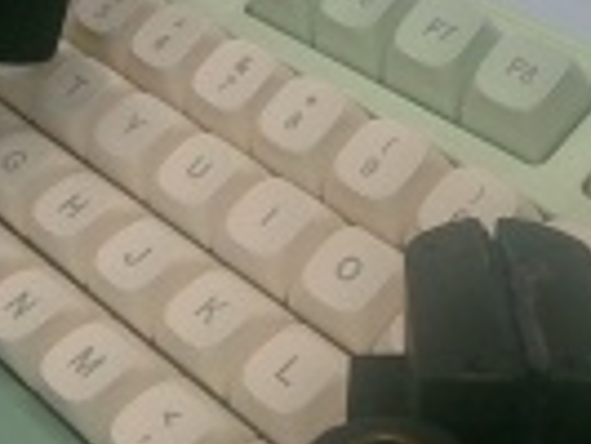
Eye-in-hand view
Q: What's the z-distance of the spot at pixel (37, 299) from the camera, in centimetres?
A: 16.9
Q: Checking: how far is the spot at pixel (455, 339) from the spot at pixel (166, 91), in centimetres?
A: 12.4
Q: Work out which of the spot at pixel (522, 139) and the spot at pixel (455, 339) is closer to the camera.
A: spot at pixel (455, 339)
